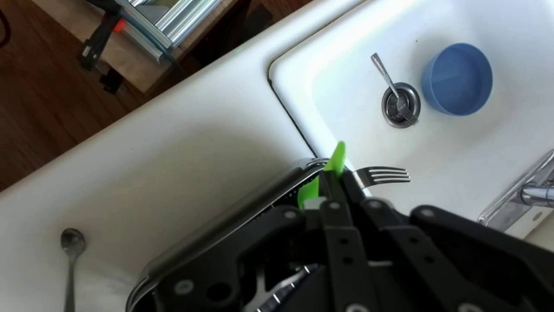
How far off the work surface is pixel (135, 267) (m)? 0.000 m
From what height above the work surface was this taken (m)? 0.495 m
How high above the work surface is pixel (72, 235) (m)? 0.017 m
